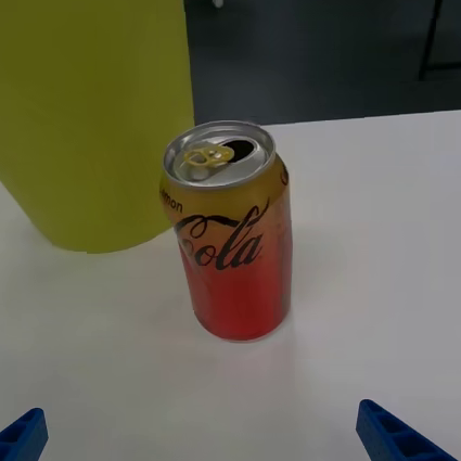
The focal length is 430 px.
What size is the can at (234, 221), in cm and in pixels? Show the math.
Actual span ≈ 12.4 cm
Edges: (206, 124), (267, 332)
Apparent span = √((267 - 206)² + (332 - 124)²) = 217 px
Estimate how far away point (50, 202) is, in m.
0.309
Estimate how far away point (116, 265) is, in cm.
33.7
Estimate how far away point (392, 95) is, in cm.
166.1
